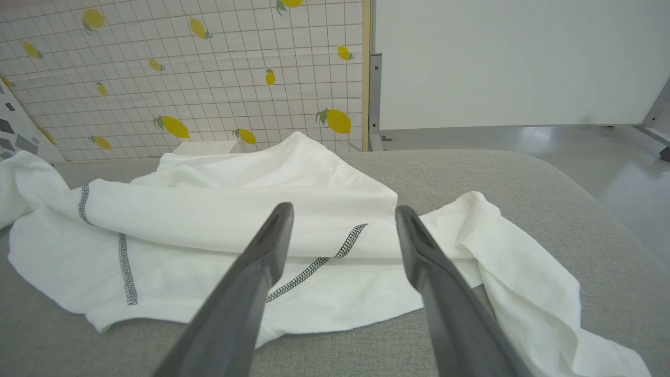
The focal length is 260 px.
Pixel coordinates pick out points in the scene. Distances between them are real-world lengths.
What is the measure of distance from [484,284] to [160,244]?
31.3 centimetres

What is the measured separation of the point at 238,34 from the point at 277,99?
209 mm

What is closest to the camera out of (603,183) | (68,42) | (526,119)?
(68,42)

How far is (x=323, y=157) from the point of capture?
0.384 metres

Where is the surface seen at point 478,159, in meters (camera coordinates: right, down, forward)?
(0.221, -0.043, 0.395)

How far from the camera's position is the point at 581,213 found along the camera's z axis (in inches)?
11.75

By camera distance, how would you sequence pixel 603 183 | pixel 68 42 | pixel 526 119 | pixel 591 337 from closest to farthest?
pixel 591 337 < pixel 68 42 < pixel 603 183 < pixel 526 119

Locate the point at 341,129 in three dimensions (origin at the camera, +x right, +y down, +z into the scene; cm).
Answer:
(2.5, -20.2, 90.3)

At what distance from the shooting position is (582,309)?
0.204 meters

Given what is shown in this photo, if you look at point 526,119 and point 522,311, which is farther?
point 526,119

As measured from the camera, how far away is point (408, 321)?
0.637ft

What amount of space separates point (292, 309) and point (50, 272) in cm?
25.9

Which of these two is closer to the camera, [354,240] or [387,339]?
[387,339]

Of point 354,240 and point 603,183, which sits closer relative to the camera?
point 354,240

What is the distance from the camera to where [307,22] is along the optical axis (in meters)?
0.710

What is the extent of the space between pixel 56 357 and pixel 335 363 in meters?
0.218

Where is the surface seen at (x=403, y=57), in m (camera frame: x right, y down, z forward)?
(0.245, -0.458, 0.905)

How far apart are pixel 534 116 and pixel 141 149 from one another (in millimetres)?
1575

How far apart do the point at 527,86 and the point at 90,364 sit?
1.293m

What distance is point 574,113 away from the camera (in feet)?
3.275

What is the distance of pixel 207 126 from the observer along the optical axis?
92.5cm

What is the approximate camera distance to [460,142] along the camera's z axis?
3.542ft

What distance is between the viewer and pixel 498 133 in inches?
45.45
